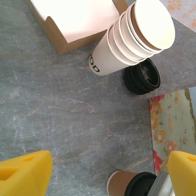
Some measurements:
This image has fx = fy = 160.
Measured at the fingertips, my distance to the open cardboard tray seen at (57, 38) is 0.288 m.
